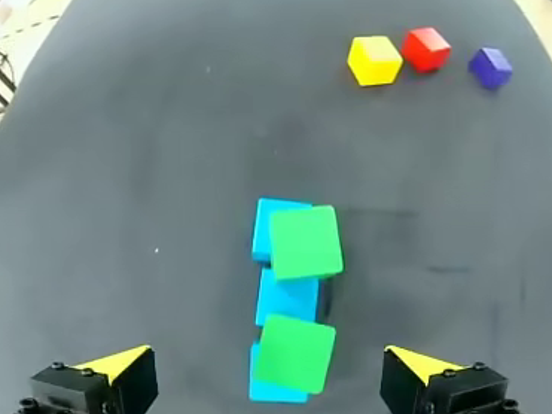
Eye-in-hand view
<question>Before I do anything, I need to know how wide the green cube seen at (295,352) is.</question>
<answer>3.0 centimeters.</answer>
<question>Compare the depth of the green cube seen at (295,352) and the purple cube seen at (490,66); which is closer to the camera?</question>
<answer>The green cube.</answer>
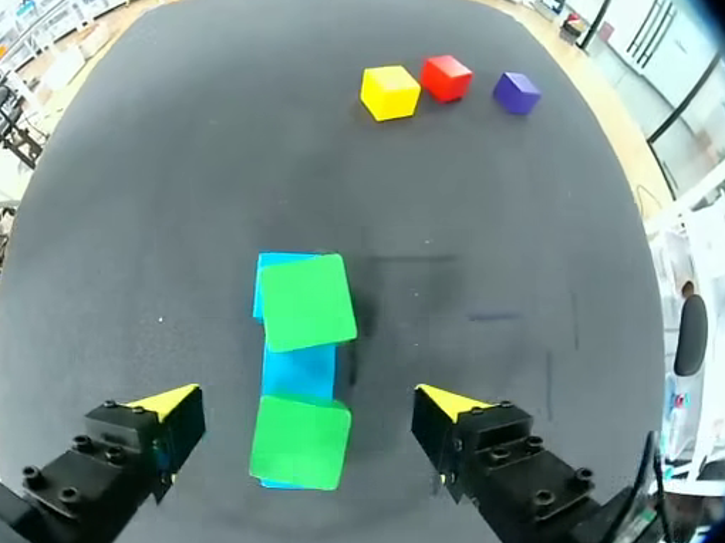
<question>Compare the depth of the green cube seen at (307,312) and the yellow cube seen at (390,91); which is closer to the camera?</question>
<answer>The green cube.</answer>
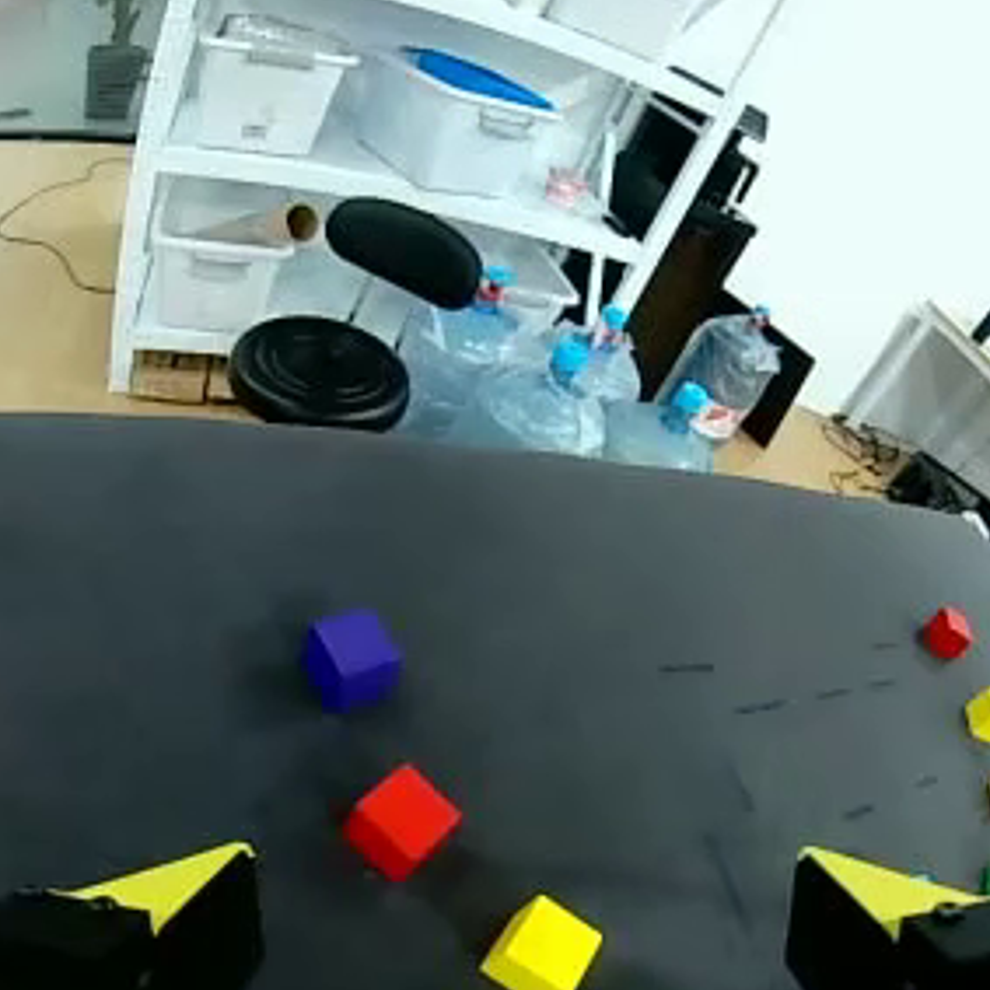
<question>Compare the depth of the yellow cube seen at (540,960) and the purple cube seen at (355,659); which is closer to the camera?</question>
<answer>The yellow cube.</answer>
